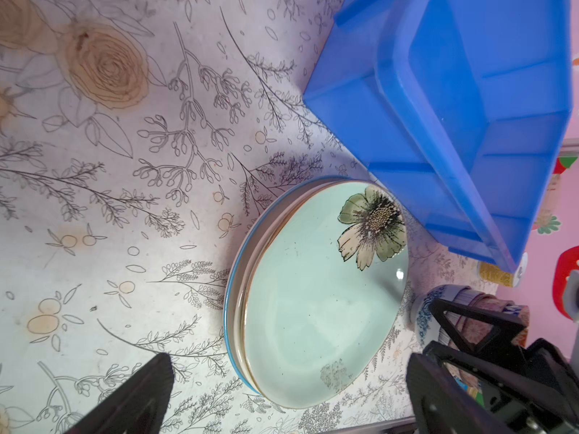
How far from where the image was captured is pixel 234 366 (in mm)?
186

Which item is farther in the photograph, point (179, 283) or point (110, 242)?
point (179, 283)

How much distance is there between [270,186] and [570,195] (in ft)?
2.934

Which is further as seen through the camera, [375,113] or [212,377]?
[212,377]

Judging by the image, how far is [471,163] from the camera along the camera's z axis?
1.316 ft

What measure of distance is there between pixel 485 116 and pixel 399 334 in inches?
14.20

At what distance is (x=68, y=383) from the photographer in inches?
5.77

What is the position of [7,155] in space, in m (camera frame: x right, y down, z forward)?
(-0.138, -0.028, 0.121)

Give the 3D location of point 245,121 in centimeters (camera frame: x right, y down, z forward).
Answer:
(-3.4, -6.6, 18.6)

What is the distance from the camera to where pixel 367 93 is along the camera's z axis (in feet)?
0.519

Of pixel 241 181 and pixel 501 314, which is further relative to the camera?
pixel 501 314

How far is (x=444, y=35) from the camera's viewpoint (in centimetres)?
30.4

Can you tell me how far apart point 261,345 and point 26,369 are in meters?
0.140

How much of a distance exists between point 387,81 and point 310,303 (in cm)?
17.6

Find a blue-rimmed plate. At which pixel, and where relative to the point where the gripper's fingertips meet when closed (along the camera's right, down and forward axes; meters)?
(229,306), offset (-0.043, 0.006, 0.082)

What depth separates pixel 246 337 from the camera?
172mm

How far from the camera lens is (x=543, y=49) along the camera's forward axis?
30.3 cm

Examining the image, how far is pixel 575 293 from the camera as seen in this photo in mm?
180
